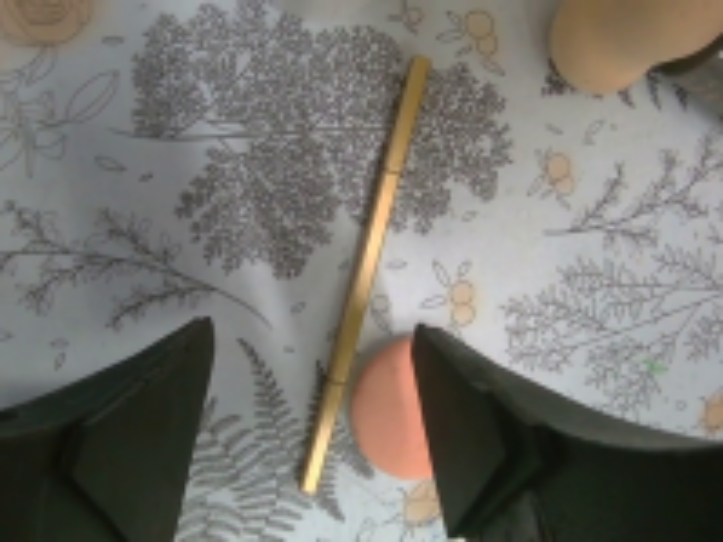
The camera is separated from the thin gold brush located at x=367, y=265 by 16.7 cm.
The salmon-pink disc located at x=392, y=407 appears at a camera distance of 17.0 cm.
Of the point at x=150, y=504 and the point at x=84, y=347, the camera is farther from the point at x=84, y=347.
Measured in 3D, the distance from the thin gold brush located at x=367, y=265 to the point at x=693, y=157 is 14.6 cm.
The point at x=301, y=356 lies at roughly 16.7 cm from the camera.
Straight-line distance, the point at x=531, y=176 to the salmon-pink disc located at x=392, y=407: 9.9 cm.
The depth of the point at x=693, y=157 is 20.9 cm.
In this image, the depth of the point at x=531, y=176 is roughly 18.8 cm.
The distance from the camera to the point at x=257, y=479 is 16.6 cm.
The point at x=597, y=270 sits 20.0 cm from the camera.
